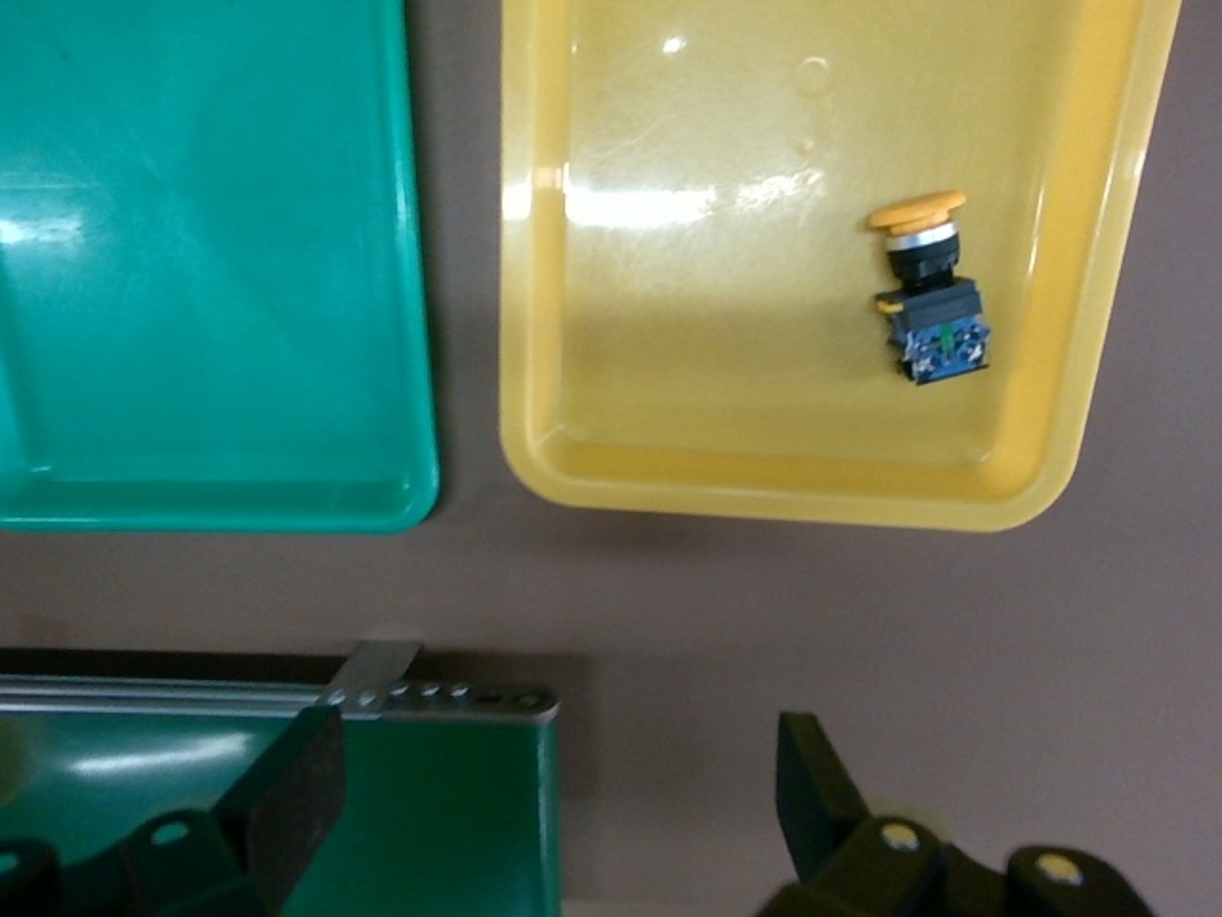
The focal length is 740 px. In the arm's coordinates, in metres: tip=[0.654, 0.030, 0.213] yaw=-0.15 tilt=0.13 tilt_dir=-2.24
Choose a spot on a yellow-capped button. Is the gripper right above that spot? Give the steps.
Yellow-capped button: pixel (930, 287)
Spot straight below the gripper: (614, 496)
Offset right in the image ~ 0.139 m
Offset up in the image ~ 0.095 m
Image right, in the arm's axes = (cos(yaw), sin(yaw)) = (cos(-0.15), sin(-0.15)) = (0.989, -0.149)
Image up, in the arm's axes = (-sin(yaw), cos(yaw)) = (0.149, 0.989)
Move = offset right * image right + offset up * image up = 0.139 * (0.989, -0.149) + 0.095 * (0.149, 0.989) = (0.152, 0.073) m
Target = tip + move = (0.654, 0.030) + (0.152, 0.073) = (0.806, 0.103) m
Length of the move = sqrt(0.152**2 + 0.073**2) = 0.169 m
Lined up (within 0.02 m)? 0.169 >= 0.02, so no
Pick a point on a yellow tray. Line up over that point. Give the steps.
Yellow tray: pixel (764, 421)
Spot straight below the gripper: (614, 496)
Offset right in the image ~ 0.073 m
Offset up in the image ~ 0.031 m
Image right, in the arm's axes = (cos(yaw), sin(yaw)) = (cos(-0.15), sin(-0.15)) = (0.989, -0.149)
Image up, in the arm's axes = (-sin(yaw), cos(yaw)) = (0.149, 0.989)
Move = offset right * image right + offset up * image up = 0.073 * (0.989, -0.149) + 0.031 * (0.149, 0.989) = (0.077, 0.020) m
Target = tip + move = (0.654, 0.030) + (0.077, 0.020) = (0.731, 0.050) m
Length of the move = sqrt(0.077**2 + 0.020**2) = 0.080 m
Already lined up (within 0.02 m)? 0.080 >= 0.02, so no
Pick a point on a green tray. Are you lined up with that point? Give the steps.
Green tray: pixel (189, 251)
Spot straight below the gripper: (614, 496)
Offset right in the image ~ -0.207 m
Offset up in the image ~ 0.118 m
Image right, in the arm's axes = (cos(yaw), sin(yaw)) = (cos(-0.15), sin(-0.15)) = (0.989, -0.149)
Image up, in the arm's axes = (-sin(yaw), cos(yaw)) = (0.149, 0.989)
Move = offset right * image right + offset up * image up = -0.207 * (0.989, -0.149) + 0.118 * (0.149, 0.989) = (-0.187, 0.148) m
Target = tip + move = (0.654, 0.030) + (-0.187, 0.148) = (0.467, 0.178) m
Length of the move = sqrt((-0.187)**2 + 0.148**2) = 0.238 m
Lined up (within 0.02 m)? 0.238 >= 0.02, so no
